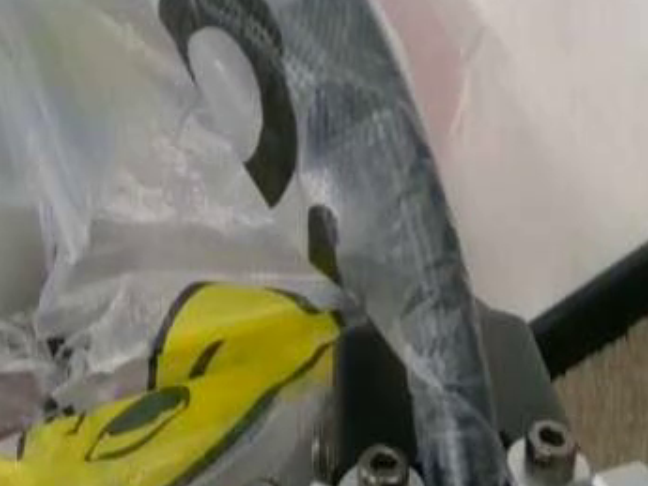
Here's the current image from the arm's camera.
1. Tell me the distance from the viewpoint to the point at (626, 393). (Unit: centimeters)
The camera is 41.9 centimeters from the point at (626, 393).
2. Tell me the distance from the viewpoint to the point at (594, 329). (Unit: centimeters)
The camera is 43.2 centimeters from the point at (594, 329).
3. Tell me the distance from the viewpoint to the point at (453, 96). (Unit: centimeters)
The camera is 37.4 centimeters from the point at (453, 96).
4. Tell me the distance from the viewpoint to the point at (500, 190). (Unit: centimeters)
The camera is 39.9 centimeters from the point at (500, 190).
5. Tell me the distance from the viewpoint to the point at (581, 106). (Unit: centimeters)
The camera is 37.6 centimeters from the point at (581, 106).
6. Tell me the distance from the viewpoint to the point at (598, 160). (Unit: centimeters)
The camera is 38.9 centimeters from the point at (598, 160).
